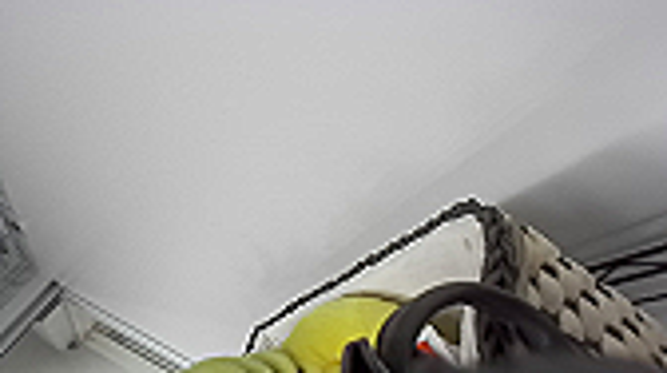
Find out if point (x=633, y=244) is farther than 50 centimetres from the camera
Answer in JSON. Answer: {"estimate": false}
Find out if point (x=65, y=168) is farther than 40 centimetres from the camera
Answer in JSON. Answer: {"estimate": true}
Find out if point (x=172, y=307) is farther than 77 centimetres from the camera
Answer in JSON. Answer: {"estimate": true}
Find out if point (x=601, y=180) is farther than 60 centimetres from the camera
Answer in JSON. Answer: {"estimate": false}
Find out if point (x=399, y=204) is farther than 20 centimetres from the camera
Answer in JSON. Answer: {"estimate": true}
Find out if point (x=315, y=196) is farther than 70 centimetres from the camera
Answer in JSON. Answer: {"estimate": false}
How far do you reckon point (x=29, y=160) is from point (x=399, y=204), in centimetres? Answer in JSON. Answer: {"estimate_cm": 71.6}
